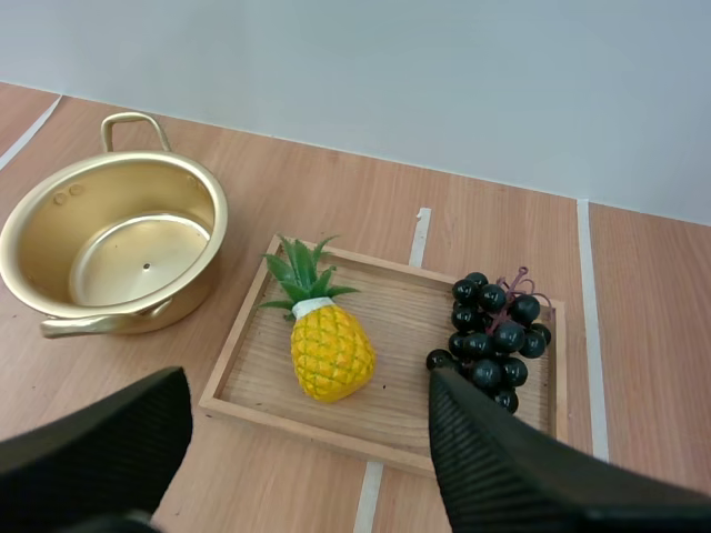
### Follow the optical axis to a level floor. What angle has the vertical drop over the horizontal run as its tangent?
around 57°

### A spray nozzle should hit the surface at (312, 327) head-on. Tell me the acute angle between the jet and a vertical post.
around 26°

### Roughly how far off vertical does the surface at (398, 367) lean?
around 90°

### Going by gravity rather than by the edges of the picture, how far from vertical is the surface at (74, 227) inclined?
around 7°

